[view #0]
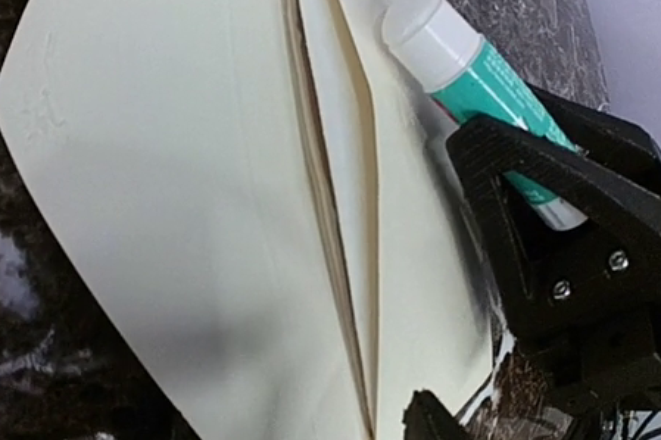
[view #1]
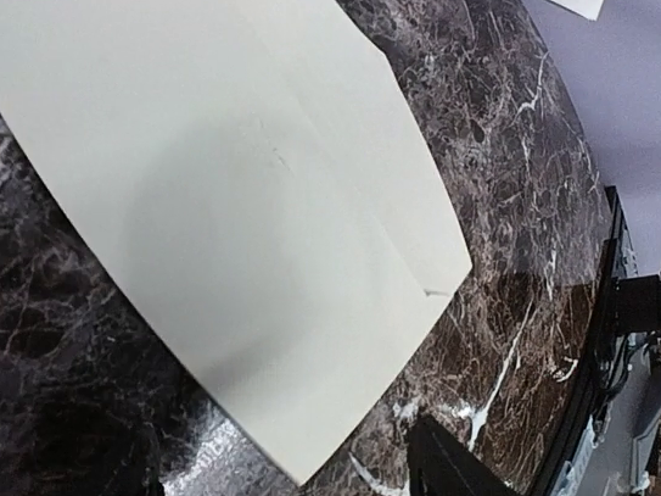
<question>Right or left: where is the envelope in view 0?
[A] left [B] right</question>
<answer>[A] left</answer>
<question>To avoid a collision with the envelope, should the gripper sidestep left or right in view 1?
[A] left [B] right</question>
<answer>[B] right</answer>
